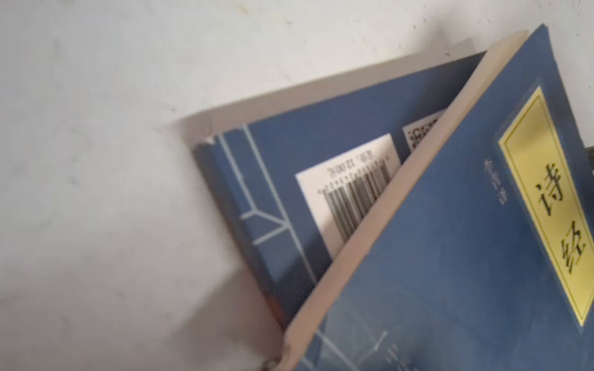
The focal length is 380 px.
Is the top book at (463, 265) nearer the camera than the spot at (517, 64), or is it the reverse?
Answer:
Going with the top book at (463, 265).
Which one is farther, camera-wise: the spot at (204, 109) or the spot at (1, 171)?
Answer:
That would be the spot at (204, 109).
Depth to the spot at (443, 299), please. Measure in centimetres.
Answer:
About 9.7 centimetres from the camera.
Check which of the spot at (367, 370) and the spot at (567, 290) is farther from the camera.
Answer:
The spot at (567, 290) is the more distant one.
